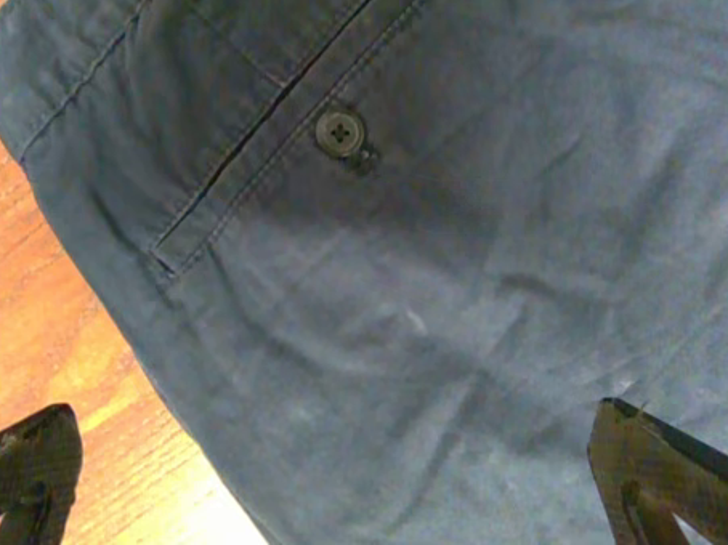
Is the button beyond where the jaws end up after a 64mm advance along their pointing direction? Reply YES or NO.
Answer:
YES
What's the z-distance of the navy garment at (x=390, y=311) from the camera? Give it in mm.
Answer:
167
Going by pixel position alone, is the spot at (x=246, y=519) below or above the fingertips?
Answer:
below
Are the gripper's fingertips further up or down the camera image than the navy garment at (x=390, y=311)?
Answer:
down
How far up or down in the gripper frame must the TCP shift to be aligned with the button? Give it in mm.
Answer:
up by 39
